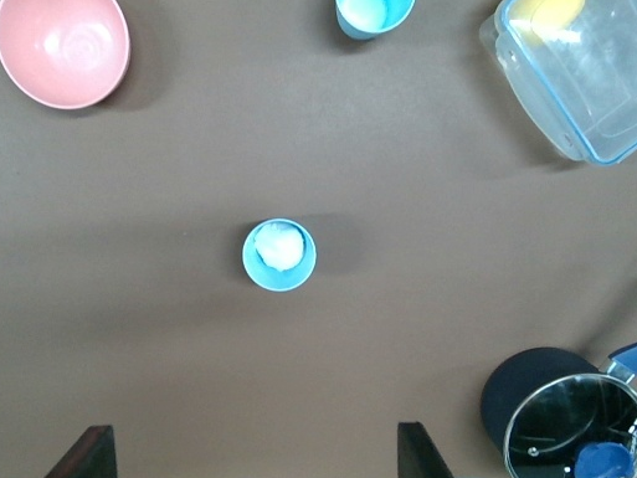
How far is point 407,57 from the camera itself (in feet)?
1.787

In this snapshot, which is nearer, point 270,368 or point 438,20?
point 438,20

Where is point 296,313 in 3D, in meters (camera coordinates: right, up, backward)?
(-0.028, -0.093, -0.596)

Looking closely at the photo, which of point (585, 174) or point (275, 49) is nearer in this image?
point (275, 49)

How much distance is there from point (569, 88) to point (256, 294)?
40.9 centimetres

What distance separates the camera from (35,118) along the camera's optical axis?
53.4 cm

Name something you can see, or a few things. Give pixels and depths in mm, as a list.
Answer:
- pink bowl (60, 35): 513 mm

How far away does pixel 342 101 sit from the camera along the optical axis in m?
0.550

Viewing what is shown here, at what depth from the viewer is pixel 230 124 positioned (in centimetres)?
54.8

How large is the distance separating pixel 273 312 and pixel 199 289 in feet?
0.315

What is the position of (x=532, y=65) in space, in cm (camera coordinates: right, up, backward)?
(20.4, 16.6, -47.6)

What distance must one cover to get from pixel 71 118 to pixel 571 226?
0.601 m

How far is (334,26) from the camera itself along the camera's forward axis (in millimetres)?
534

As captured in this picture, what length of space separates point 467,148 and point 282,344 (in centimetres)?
32.3

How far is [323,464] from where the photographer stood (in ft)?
2.095

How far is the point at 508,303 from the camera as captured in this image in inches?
23.88

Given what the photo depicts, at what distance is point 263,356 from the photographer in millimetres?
604

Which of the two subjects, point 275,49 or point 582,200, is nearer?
point 275,49
